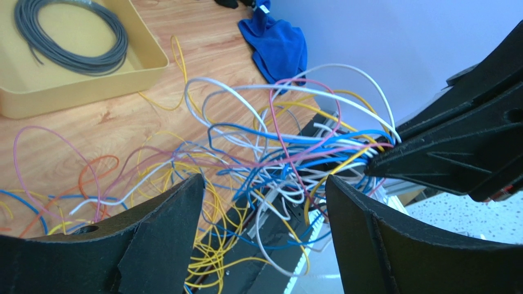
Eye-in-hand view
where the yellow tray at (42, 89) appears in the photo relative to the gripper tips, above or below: Above.
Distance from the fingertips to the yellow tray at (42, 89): 247 mm.
